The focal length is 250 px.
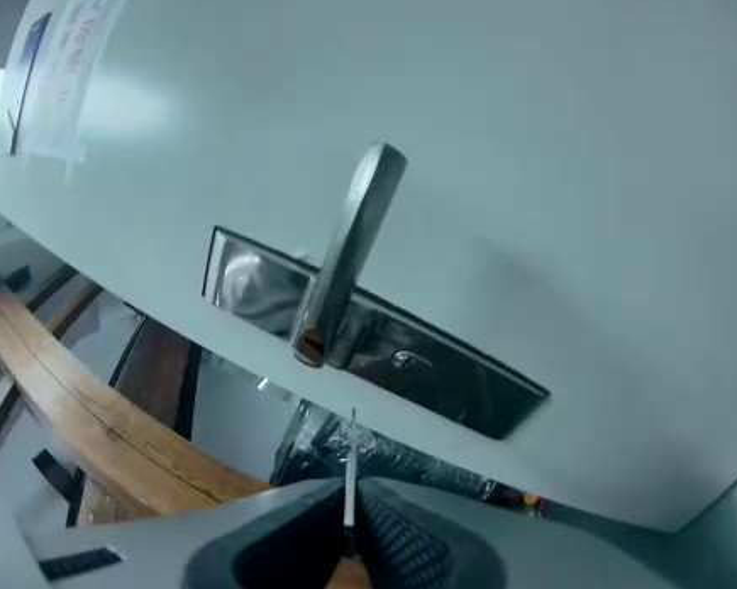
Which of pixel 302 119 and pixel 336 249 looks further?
pixel 302 119

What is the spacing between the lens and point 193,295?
225 mm

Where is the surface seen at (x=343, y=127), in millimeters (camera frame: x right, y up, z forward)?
(-16, 119, 172)

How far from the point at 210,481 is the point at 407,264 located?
47.1cm

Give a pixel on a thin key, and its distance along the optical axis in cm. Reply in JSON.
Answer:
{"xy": [349, 496], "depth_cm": 8.5}

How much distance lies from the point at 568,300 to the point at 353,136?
20.0cm

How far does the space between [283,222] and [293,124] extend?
7.4 centimetres

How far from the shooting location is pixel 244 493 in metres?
0.331

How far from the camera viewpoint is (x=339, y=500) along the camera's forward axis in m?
0.082

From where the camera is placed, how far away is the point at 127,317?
7.131 ft

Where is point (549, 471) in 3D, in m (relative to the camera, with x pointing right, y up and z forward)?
(0.222, -0.197, 0.223)

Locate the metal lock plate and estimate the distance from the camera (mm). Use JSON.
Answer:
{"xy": [470, 379], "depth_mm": 200}

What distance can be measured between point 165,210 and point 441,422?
33.5cm

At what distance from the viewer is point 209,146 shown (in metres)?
0.186

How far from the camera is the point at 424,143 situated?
0.550ft

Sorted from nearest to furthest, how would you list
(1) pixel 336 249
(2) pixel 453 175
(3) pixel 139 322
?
(1) pixel 336 249 < (2) pixel 453 175 < (3) pixel 139 322

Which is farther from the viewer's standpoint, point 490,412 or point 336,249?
point 490,412

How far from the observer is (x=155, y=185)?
20.1cm

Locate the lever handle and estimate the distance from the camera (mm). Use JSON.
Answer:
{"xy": [348, 254], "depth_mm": 125}

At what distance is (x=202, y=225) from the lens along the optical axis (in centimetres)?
20.5
